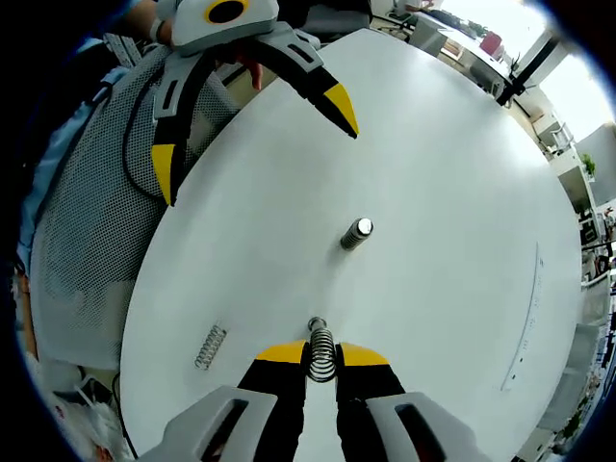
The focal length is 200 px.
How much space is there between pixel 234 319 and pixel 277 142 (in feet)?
0.658

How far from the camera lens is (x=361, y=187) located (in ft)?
0.700

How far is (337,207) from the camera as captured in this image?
20.7 centimetres

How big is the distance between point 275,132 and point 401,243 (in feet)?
0.650

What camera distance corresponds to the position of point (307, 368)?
0.274ft

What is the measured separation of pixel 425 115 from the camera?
0.250 m

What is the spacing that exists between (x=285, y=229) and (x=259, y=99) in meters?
0.205

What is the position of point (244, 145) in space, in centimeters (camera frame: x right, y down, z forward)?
(-8.7, -12.1, 21.4)

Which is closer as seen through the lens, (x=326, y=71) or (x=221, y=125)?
(x=326, y=71)

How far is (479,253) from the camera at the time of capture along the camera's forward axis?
0.212 meters

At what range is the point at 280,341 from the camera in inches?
7.06

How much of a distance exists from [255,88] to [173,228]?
7.09 inches

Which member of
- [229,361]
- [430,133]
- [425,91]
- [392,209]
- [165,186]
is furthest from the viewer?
[425,91]

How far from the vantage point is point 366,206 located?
210 millimetres

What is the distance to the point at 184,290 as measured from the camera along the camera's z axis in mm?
180

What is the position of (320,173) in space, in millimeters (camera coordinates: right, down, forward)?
(4, -79, 213)

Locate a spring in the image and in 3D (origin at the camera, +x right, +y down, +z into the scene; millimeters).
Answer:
(322, 355), at (3, 57, 96)

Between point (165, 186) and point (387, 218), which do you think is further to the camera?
point (387, 218)
